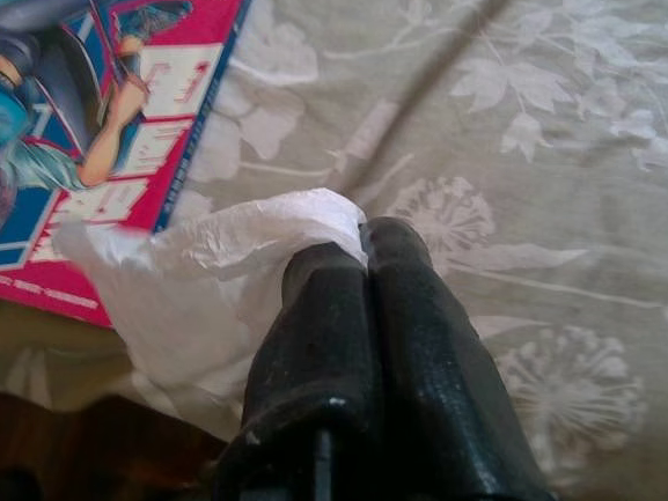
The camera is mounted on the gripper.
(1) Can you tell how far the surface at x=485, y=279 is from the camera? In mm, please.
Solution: 244 mm
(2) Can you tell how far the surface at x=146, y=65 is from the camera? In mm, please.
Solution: 236 mm
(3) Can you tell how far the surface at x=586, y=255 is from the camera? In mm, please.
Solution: 253 mm
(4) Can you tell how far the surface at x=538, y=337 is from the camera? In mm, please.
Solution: 242 mm
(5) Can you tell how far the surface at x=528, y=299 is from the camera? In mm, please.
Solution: 245 mm
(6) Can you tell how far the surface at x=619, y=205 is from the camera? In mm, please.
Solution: 261 mm
